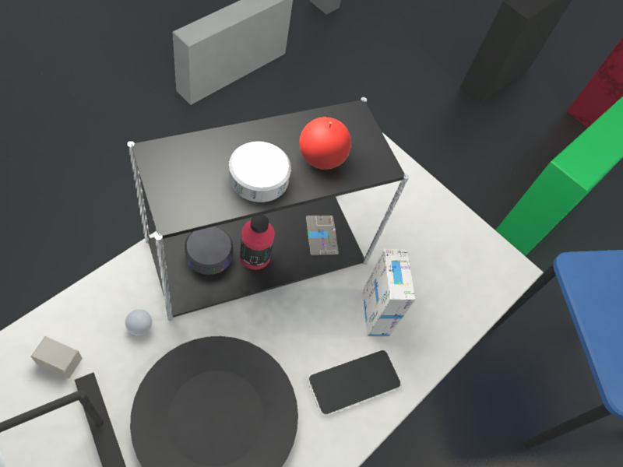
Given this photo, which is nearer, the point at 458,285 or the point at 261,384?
the point at 261,384

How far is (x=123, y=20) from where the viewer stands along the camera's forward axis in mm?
2427

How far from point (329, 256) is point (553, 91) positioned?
1.949 metres

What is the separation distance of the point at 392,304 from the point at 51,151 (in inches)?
62.27

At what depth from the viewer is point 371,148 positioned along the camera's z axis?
895 mm

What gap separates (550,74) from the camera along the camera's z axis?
2.659 m

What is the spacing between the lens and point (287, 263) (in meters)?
1.074

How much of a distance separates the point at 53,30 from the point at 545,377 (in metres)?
2.236

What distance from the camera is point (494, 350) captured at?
190.9cm

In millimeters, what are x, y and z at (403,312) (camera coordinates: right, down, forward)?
(149, 128, 948)

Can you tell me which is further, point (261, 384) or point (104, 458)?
point (261, 384)

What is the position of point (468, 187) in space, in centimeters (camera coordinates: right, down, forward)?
(60.1, -17.7, 224.6)

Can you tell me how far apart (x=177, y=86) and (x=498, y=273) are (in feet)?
5.063

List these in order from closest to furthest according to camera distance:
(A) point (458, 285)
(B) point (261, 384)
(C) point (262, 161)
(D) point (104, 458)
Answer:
(C) point (262, 161)
(D) point (104, 458)
(B) point (261, 384)
(A) point (458, 285)

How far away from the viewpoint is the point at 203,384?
944 mm

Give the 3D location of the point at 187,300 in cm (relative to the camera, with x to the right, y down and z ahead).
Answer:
(-21.4, 11.4, 100.9)

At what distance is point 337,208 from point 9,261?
1.197 meters

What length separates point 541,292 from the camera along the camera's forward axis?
2052mm

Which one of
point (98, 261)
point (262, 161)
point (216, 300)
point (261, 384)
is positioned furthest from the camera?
point (98, 261)

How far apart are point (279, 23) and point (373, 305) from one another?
160.9 centimetres

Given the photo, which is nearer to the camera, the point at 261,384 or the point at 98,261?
the point at 261,384

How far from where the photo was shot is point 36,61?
224.5 cm

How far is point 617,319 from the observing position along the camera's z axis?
1496 millimetres
